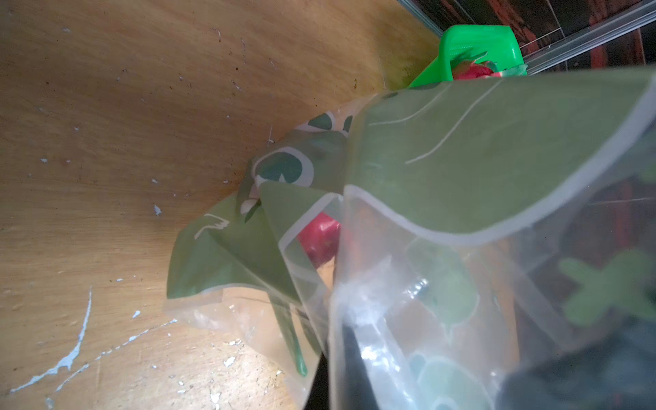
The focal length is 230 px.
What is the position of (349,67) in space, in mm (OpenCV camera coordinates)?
(19, -182, 317)

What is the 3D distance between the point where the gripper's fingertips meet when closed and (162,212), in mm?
166

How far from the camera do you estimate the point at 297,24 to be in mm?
272

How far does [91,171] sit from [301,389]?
0.242m

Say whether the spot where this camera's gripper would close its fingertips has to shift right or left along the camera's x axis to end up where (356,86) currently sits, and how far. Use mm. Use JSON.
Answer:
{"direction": "right", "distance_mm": 28}

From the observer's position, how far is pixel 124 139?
0.170m

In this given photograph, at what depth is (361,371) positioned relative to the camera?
7.1 centimetres

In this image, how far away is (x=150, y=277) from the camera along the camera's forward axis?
0.171 m

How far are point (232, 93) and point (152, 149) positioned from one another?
85mm

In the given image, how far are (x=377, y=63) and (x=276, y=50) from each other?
171 millimetres

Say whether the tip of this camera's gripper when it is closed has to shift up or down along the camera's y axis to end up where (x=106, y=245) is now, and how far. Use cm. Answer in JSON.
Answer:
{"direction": "up", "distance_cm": 2.6}

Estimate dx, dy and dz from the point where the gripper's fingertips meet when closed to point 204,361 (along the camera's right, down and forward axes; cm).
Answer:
(-10.8, 6.7, 9.2)

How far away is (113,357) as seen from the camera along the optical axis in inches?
6.16

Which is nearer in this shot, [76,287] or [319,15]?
[76,287]

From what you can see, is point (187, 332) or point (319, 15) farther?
point (319, 15)

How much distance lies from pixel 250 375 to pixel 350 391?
0.188 metres

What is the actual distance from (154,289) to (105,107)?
0.424ft

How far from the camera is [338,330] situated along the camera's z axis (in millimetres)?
87

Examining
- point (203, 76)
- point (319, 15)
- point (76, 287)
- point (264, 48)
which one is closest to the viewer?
point (76, 287)

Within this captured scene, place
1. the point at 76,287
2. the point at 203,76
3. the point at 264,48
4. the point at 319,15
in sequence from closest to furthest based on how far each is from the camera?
1. the point at 76,287
2. the point at 203,76
3. the point at 264,48
4. the point at 319,15

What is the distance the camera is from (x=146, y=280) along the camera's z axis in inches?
6.69

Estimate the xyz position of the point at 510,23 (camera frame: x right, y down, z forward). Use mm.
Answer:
(386, -383, 507)

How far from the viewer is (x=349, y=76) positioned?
1.035 ft

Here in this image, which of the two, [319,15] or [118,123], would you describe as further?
[319,15]

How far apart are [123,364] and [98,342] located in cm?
2.1

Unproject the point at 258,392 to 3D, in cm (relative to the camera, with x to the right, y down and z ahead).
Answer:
(-7.1, 15.8, 20.9)

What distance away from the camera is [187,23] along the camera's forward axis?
0.202m
